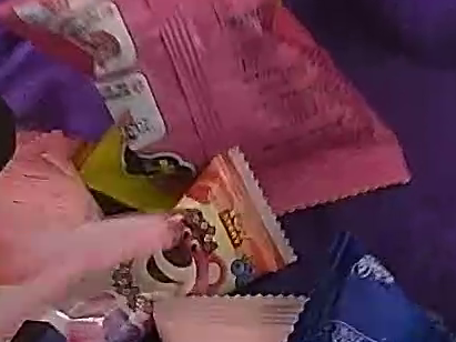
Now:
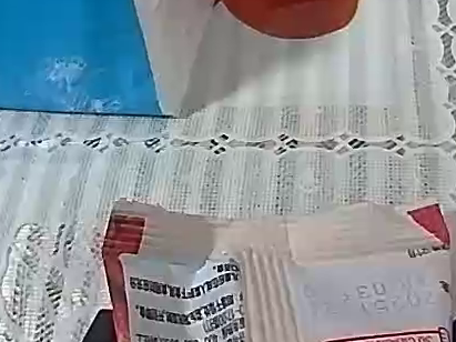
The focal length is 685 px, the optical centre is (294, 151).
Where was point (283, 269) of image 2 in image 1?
out of view
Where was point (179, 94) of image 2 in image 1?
out of view
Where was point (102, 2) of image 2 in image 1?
out of view
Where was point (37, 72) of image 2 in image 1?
out of view
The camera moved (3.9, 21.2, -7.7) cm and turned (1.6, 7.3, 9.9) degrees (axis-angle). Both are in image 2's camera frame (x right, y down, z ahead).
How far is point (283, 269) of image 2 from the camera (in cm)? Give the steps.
Match in image 1: out of view, so can't triangulate
Depth ≈ 11.3 cm
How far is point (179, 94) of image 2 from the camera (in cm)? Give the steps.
Match in image 1: out of view, so can't triangulate
Depth ≈ 16.2 cm
